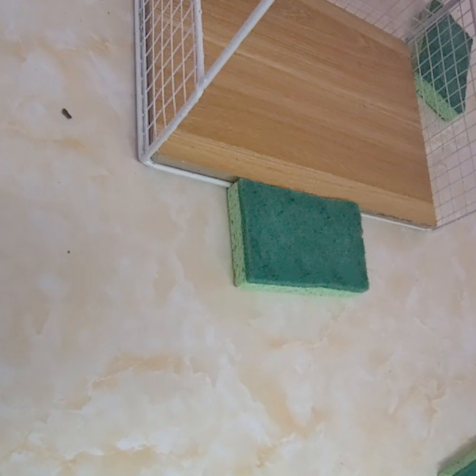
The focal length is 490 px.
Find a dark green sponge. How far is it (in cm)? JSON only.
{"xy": [297, 233], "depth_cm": 36.4}
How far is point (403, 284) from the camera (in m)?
0.45
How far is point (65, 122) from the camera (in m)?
0.30
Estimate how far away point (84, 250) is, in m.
0.29
